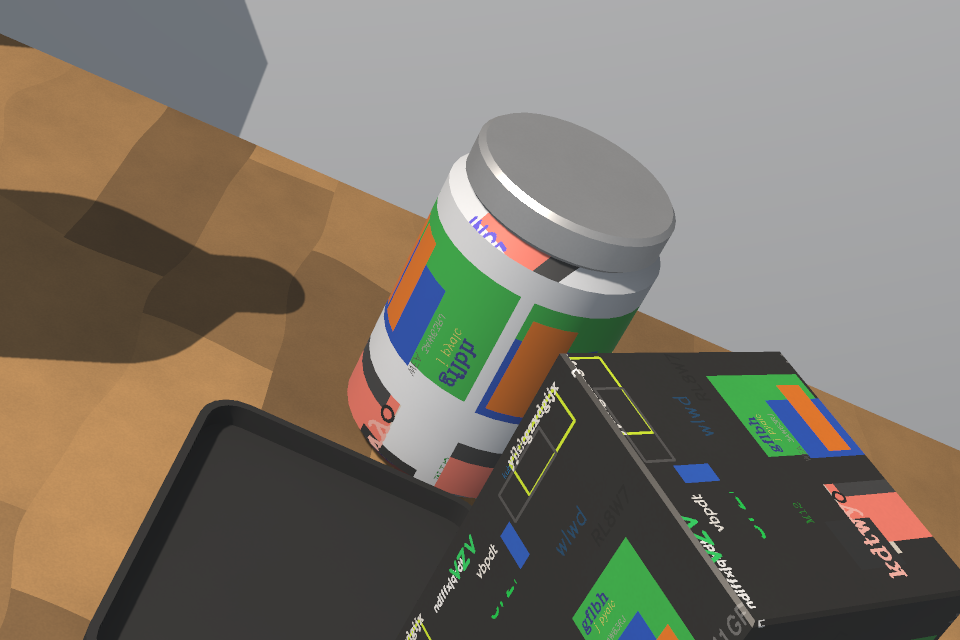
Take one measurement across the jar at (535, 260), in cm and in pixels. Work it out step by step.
Actual size ~ 13.9 cm
Edges: (428, 482), (597, 134)
Size in pixels = sqrt((597 - 428)**2 + (482 - 134)**2) = 387 px
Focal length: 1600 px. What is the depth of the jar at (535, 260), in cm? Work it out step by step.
Distance from the camera = focal length * actual size / size in pixels = 1600 * 13.9 / 387 = 57.5 cm
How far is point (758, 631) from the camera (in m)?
0.29
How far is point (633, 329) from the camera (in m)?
0.73
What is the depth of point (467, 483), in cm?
57.7
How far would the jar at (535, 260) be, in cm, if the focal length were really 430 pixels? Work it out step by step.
Distance from the camera = focal length * actual size / size in pixels = 430 * 13.9 / 387 = 15.4 cm
